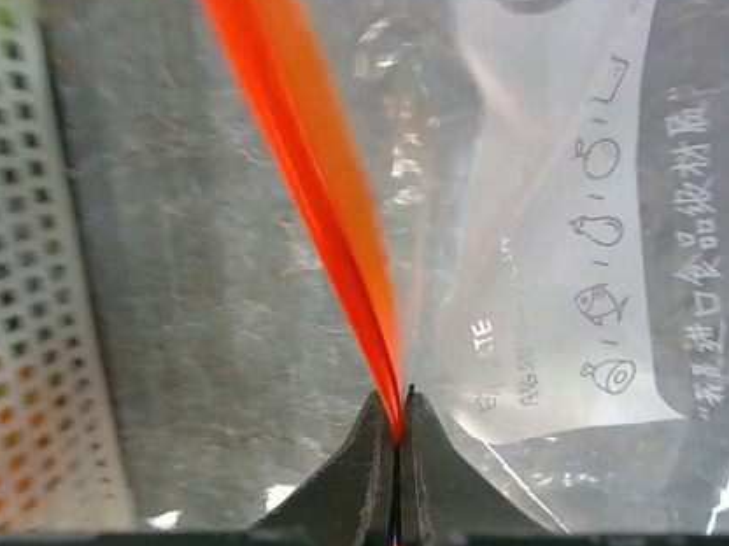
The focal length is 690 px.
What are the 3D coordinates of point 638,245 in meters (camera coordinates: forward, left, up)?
(0.177, -0.072, 0.007)

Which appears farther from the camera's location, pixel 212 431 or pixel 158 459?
pixel 158 459

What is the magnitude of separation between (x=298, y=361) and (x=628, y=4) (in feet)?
0.529

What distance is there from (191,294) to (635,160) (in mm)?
177

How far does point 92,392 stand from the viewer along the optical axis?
308 mm

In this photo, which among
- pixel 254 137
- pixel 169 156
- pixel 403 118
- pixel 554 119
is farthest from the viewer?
pixel 169 156

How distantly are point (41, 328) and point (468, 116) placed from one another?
186 mm

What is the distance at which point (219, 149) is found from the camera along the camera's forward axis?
24.6 cm

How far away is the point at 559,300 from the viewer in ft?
0.635

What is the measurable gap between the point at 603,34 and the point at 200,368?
201 millimetres

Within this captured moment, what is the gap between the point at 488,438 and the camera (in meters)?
0.222

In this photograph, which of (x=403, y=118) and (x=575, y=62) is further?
(x=403, y=118)

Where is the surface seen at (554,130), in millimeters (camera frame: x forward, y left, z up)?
(181, -50, 38)

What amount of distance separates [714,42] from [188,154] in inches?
6.88

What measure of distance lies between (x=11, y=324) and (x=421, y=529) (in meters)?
0.227

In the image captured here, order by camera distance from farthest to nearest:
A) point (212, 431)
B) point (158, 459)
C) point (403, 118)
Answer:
point (158, 459)
point (212, 431)
point (403, 118)

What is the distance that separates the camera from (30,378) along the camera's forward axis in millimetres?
268

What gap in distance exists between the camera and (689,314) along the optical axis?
175 mm

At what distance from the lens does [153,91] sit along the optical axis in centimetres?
25.4

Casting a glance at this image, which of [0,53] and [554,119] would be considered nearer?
[554,119]

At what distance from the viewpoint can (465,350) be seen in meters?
0.216

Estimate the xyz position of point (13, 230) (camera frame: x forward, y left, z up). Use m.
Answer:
(0.257, 0.127, 0.015)

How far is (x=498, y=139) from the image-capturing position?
0.622 ft
